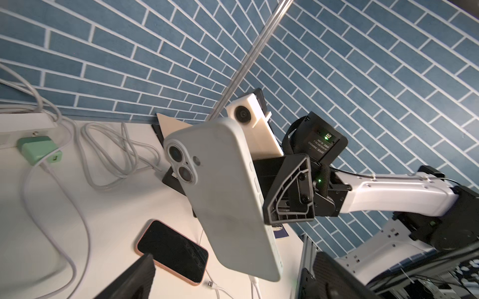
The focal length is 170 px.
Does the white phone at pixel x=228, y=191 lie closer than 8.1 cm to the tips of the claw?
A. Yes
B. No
A. Yes
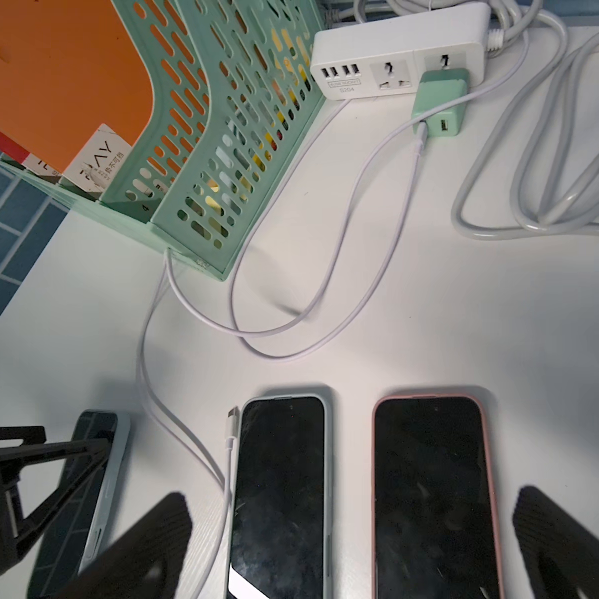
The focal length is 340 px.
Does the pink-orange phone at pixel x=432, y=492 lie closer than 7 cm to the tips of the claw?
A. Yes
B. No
B. No
